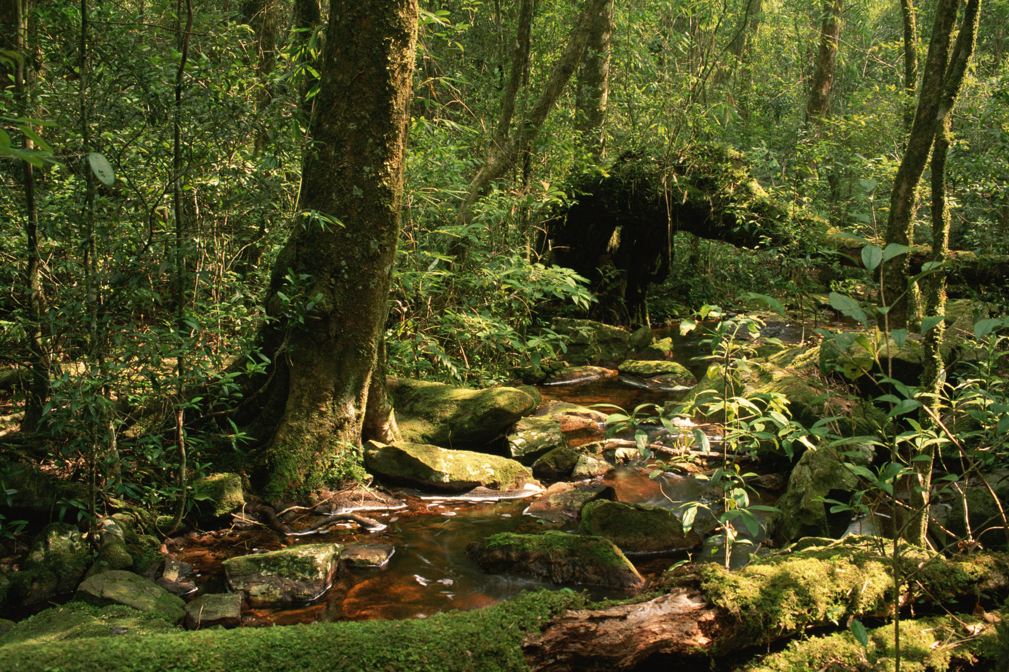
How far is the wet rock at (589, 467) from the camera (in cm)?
560.9
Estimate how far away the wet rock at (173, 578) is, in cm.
350.0
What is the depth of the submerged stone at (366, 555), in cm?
392.8
